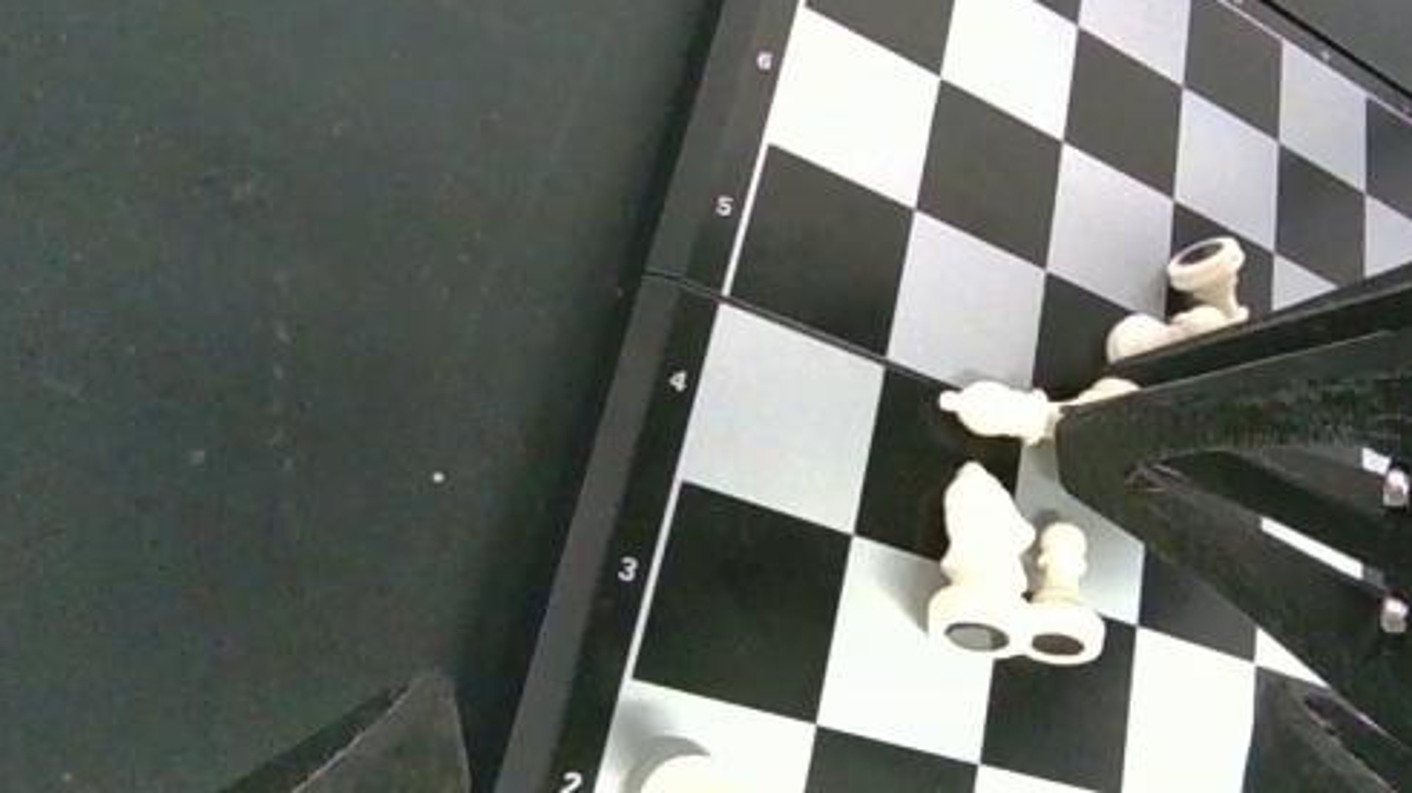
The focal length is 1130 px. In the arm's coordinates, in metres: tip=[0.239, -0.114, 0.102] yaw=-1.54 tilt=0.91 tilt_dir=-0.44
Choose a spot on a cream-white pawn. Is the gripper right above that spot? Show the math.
Cream-white pawn: pixel (1062, 627)
Going straight down, the gripper lands at: (579, 751)
Gap right in the picture ~ 0.077 m
Gap up in the picture ~ 0.021 m
Picture right, in the arm's axes = (cos(yaw), sin(yaw)) = (cos(-1.54), sin(-1.54)) = (0.031, -1.000)
Picture up, in the arm's axes = (-sin(yaw), cos(yaw)) = (1.000, 0.031)
Move = gap right * picture right + gap up * picture up = 0.077 * (0.031, -1.000) + 0.021 * (1.000, 0.031) = (0.023, -0.076) m
Goal = tip + move = (0.239, -0.114) + (0.023, -0.076) = (0.262, -0.190) m
Length of the move = sqrt(0.023**2 + (-0.076)**2) = 0.079 m
Lined up (within 0.02 m)? 0.079 >= 0.02, so no
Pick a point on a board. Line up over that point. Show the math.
Board: pixel (979, 99)
Going straight down, the gripper lands at: (579, 751)
Gap right in the picture ~ 0.071 m
Gap up in the picture ~ 0.128 m
Picture right, in the arm's axes = (cos(yaw), sin(yaw)) = (cos(-1.54), sin(-1.54)) = (0.031, -1.000)
Picture up, in the arm's axes = (-sin(yaw), cos(yaw)) = (1.000, 0.031)
Move = gap right * picture right + gap up * picture up = 0.071 * (0.031, -1.000) + 0.128 * (1.000, 0.031) = (0.130, -0.067) m
Goal = tip + move = (0.239, -0.114) + (0.130, -0.067) = (0.369, -0.181) m
Length of the move = sqrt(0.130**2 + (-0.067)**2) = 0.146 m
Lined up before moving (within 0.02 m)? 0.146 >= 0.02, so no
